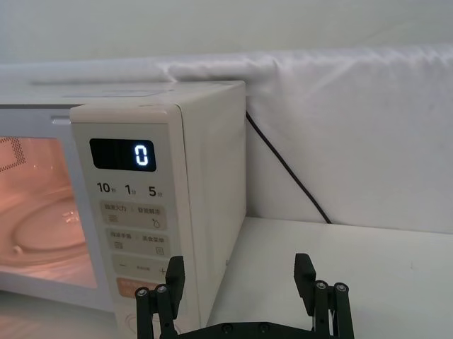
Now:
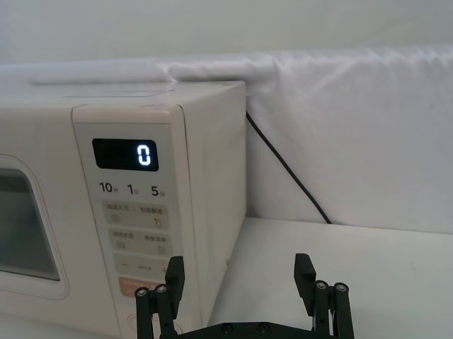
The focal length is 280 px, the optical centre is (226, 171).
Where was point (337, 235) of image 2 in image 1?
[337, 235]
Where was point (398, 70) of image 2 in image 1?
[399, 69]
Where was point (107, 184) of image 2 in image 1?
[105, 184]
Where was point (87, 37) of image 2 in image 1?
[87, 37]
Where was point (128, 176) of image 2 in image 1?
[125, 176]
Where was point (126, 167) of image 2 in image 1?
[123, 167]
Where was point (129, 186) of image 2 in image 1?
[127, 186]
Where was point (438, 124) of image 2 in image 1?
[439, 124]
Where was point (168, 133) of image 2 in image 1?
[166, 133]
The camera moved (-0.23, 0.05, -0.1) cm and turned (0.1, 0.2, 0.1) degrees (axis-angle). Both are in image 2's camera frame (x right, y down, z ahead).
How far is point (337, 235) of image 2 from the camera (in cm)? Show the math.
In image 1: (337, 235)
Lens distortion: small
Without the rotation = (337, 235) rotated by (-0.1, -0.2, -0.1) degrees = (336, 235)
Parallax in x = 336 - 337 = -1 px, too small to triangulate
Estimated depth ≈ 48.3 cm
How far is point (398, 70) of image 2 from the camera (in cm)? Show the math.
In image 1: (399, 69)
Lens distortion: small
Without the rotation = (399, 69) rotated by (-0.1, -0.2, -0.1) degrees = (397, 69)
Parallax in x = 397 - 398 = -1 px, too small to triangulate
Estimated depth ≈ 39.3 cm
